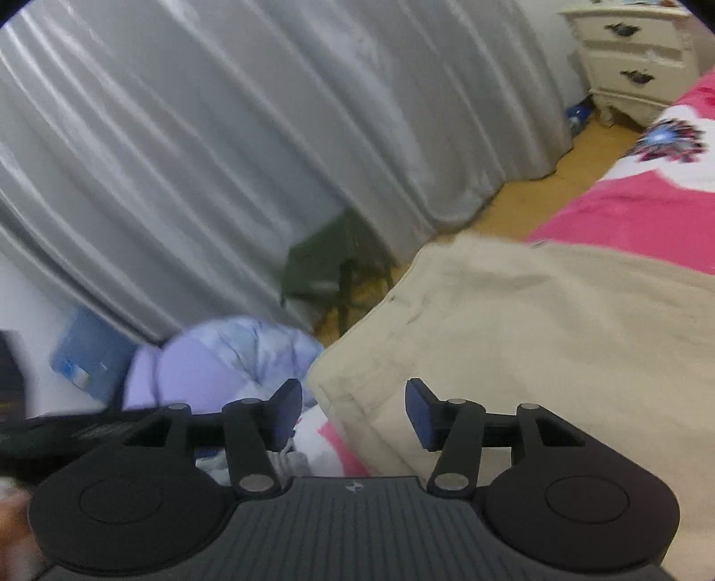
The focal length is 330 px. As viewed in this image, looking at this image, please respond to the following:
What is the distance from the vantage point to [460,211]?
3.618ft

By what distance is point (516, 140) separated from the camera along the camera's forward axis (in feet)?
3.231

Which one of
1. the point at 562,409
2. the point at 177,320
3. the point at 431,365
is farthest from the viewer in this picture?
the point at 177,320

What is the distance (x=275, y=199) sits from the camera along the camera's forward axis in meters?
1.032

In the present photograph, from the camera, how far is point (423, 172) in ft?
3.389

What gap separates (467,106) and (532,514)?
1213 mm

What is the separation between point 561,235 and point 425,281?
137mm

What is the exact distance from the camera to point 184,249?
37.71 inches

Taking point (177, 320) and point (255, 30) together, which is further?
point (177, 320)

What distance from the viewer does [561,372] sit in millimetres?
170

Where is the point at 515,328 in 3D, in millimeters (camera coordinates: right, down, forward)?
(103, 12, 198)

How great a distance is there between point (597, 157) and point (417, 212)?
0.748 m

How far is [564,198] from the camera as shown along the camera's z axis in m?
0.908

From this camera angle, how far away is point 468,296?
9.14 inches

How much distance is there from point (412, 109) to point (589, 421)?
1041 millimetres

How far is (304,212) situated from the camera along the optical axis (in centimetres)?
107.5

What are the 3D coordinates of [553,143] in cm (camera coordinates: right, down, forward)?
(73.9, -62.6, 98.2)

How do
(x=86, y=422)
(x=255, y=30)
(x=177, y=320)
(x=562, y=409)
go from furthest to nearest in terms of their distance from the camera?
(x=177, y=320), (x=255, y=30), (x=562, y=409), (x=86, y=422)

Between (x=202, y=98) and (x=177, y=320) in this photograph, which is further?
(x=177, y=320)

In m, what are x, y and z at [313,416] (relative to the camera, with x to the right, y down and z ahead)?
(-0.039, 0.099, 0.301)

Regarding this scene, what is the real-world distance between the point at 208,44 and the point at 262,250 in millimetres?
717

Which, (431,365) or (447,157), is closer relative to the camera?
(431,365)

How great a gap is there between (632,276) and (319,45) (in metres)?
0.997
